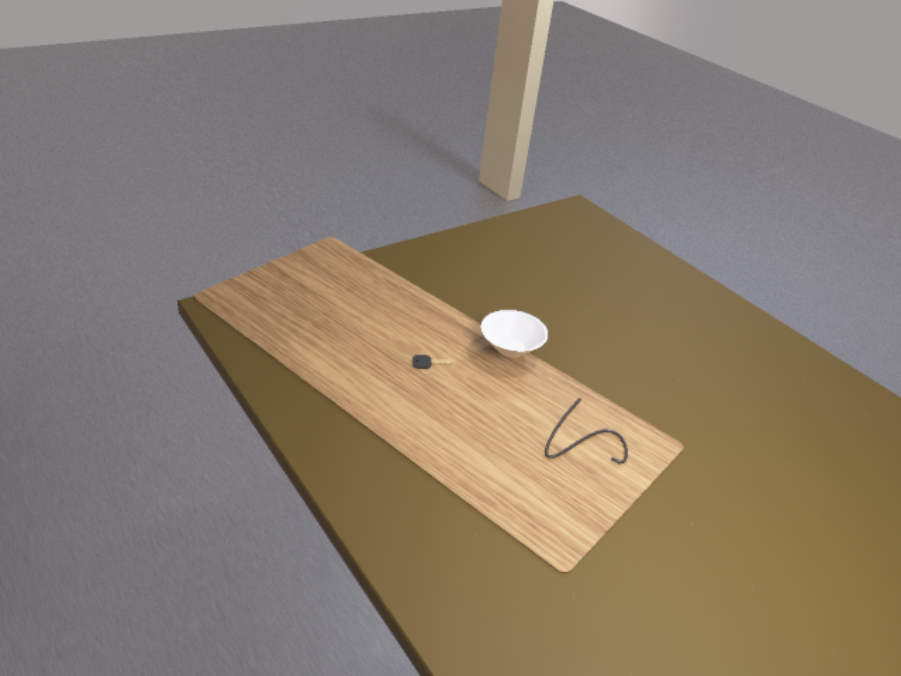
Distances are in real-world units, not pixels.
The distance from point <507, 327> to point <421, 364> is 15.1 centimeters.
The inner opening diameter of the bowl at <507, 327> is 9.1 centimeters.
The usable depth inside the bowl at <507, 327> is 3.1 centimeters.
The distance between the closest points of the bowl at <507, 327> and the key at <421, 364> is 5.7 centimeters.
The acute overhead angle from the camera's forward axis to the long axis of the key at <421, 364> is 80 degrees.
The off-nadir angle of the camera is 53 degrees.
